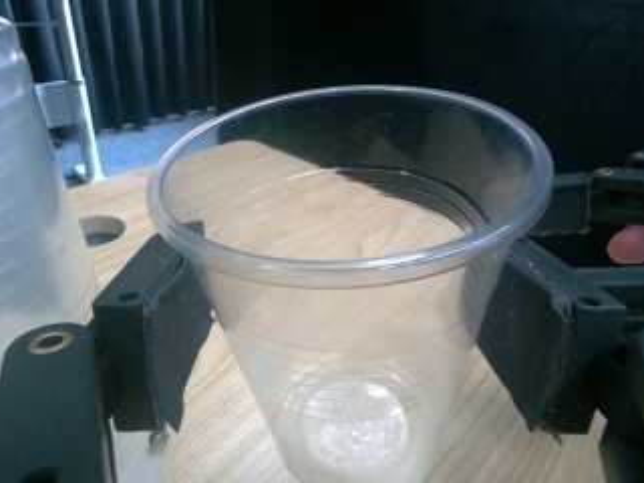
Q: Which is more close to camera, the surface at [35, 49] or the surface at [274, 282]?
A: The surface at [274, 282] is nearer.
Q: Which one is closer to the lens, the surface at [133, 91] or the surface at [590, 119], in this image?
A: The surface at [590, 119] is closest.
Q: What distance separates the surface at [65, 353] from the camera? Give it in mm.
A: 64 millimeters or so.
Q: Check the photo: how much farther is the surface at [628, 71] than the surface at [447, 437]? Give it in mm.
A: 682 millimeters farther.
